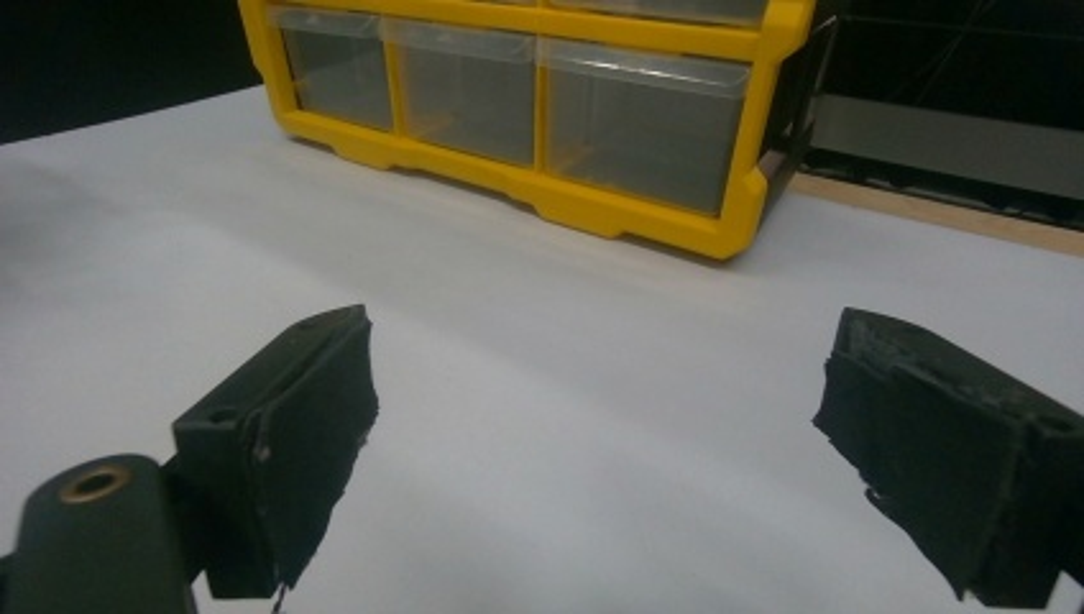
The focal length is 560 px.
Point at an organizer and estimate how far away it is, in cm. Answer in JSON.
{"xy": [614, 108], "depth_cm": 30.3}
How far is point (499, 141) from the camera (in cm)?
35.8
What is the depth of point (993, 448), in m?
0.065
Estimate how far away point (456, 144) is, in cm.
37.9
